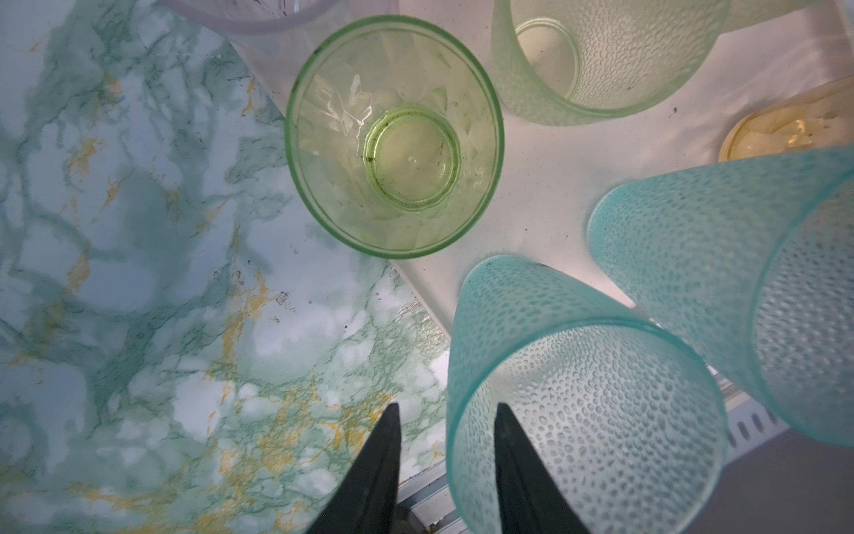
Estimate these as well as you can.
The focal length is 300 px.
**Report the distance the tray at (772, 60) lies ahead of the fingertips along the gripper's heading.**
Approximately 13.4 cm.

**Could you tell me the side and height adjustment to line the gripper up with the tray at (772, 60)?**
19.0 cm right, 10.1 cm up.

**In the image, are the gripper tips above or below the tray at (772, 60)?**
Below.

